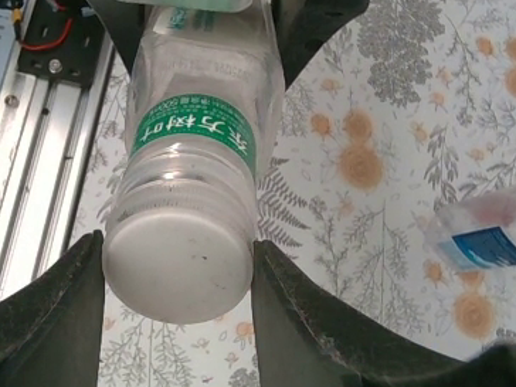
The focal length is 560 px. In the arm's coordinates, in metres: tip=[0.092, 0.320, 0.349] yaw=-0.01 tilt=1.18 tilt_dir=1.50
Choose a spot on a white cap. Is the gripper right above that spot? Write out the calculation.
White cap: pixel (176, 262)
Spot straight below the gripper: (180, 250)
Gap right in the image ≈ -0.003 m
Gap up in the image ≈ -0.004 m
Image right, in the arm's axes = (cos(yaw), sin(yaw)) = (cos(-0.01), sin(-0.01)) = (1.000, -0.010)
Image up, in the arm's axes = (-sin(yaw), cos(yaw)) = (0.010, 1.000)
Move = gap right × image right + gap up × image up = -0.003 × (1.000, -0.010) + (-0.004) × (0.010, 1.000) = (-0.003, -0.004) m
Target = tip + move = (0.092, 0.320) + (-0.003, -0.004) = (0.089, 0.316) m
Length of the move = √((-0.003)² + (-0.004)²) = 0.005 m
Lined up (within 0.02 m)? 0.005 < 0.02, so yes
